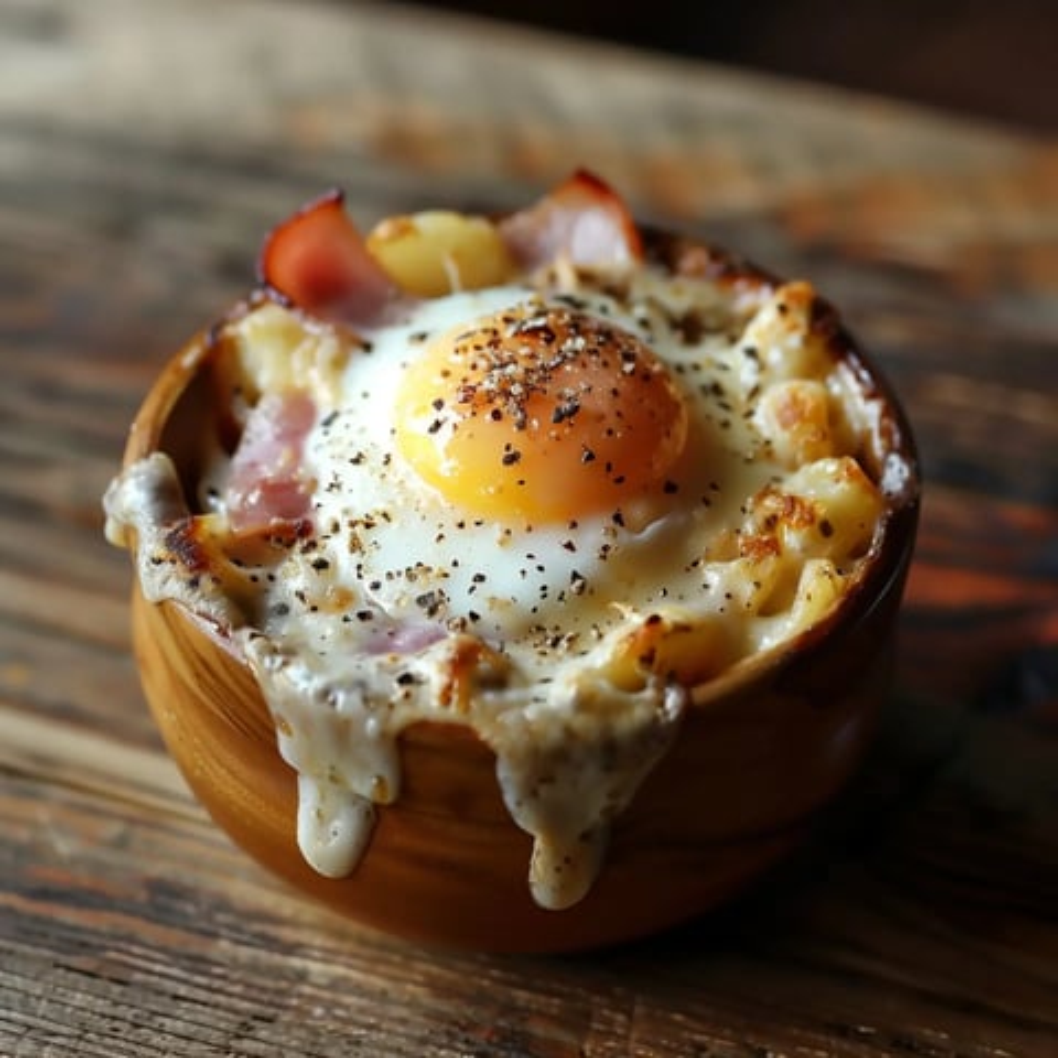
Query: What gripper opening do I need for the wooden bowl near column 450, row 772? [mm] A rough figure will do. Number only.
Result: 94
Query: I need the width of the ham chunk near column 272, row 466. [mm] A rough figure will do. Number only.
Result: 12
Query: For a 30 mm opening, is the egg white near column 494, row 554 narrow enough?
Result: No
